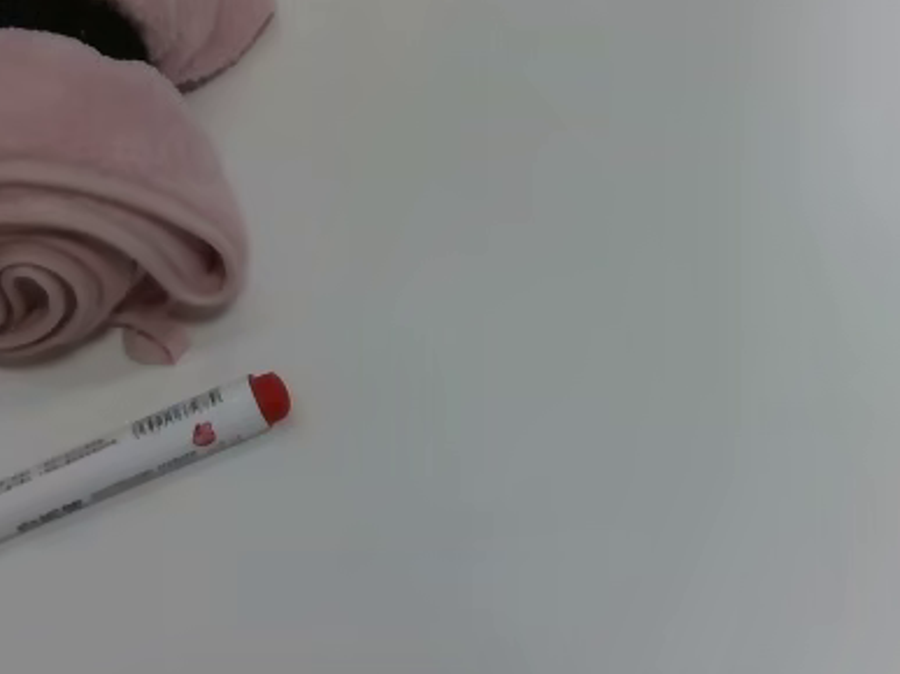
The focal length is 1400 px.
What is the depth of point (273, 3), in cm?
51.8
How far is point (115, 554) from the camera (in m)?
0.387
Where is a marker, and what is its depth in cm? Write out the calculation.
Position in the image: (77, 465)
Endpoints: (61, 455), (83, 507)
Apparent span = √((83 − 61)² + (507 − 455)²) = 56 px
True span ≈ 1.6 cm
Distance = focal length × true span / apparent span = 1400 × 1.6 / 56 = 40.0 cm
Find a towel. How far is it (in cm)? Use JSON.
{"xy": [54, 177], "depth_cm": 37.9}
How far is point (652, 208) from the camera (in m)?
0.447
